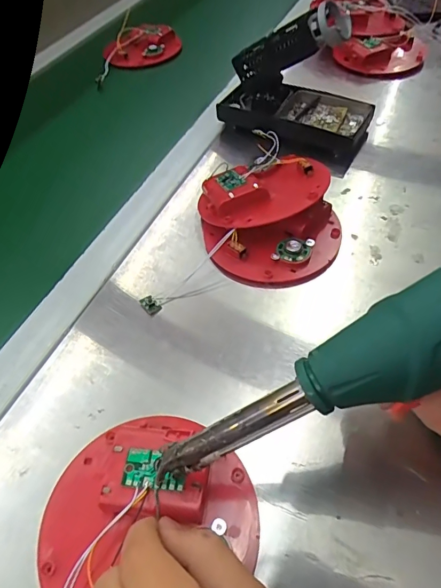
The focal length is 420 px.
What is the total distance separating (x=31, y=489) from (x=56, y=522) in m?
0.030

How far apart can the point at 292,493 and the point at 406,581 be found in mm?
271

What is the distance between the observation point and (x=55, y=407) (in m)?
0.290

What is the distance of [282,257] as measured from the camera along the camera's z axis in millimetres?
351

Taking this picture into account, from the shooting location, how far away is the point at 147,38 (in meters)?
0.668

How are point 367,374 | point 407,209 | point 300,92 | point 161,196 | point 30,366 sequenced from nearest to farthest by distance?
point 367,374 → point 30,366 → point 407,209 → point 161,196 → point 300,92

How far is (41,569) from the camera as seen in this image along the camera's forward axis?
22.5 cm

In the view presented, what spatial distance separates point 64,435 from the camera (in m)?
0.278

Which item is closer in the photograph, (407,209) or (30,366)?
(30,366)

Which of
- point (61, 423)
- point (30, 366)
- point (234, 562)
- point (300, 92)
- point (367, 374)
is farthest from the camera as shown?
point (300, 92)

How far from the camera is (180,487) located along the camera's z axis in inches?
9.14

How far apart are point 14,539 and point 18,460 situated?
0.152 ft

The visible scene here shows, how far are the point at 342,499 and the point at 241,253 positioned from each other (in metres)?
0.204

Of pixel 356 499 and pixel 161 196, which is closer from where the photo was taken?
pixel 356 499

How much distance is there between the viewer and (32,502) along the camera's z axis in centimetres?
25.3

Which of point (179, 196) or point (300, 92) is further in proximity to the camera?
point (300, 92)

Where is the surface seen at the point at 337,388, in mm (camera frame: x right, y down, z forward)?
(49, 39, 173)

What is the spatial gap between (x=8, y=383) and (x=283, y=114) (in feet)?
1.291

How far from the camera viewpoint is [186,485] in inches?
9.17

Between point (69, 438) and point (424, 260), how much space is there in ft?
1.012

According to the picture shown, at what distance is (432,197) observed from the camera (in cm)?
40.4

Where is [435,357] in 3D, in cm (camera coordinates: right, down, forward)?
(8.3, 2.5, 16.0)

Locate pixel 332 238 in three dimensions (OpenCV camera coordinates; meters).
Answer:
(0.100, -0.049, 0.371)
